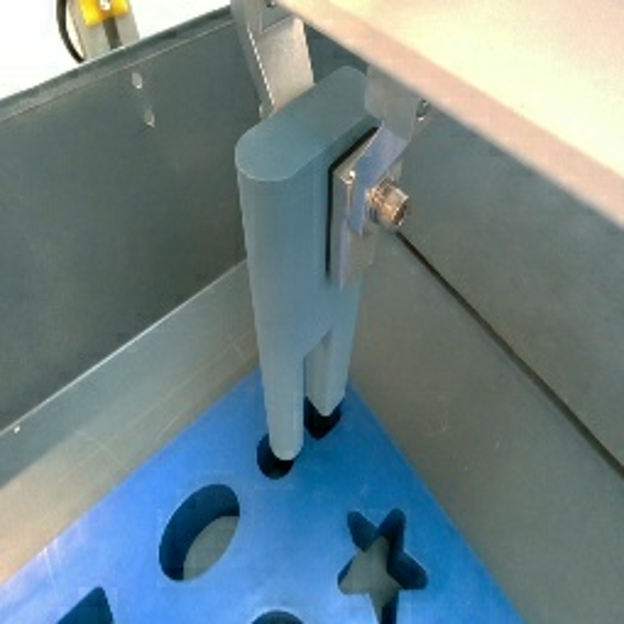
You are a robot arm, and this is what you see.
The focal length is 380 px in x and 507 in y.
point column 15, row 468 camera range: 10.4 inches.
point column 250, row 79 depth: 11.7 inches.
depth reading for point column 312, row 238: 4.9 inches.
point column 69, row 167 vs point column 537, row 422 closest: Point column 69, row 167.
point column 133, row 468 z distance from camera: 10.5 inches.
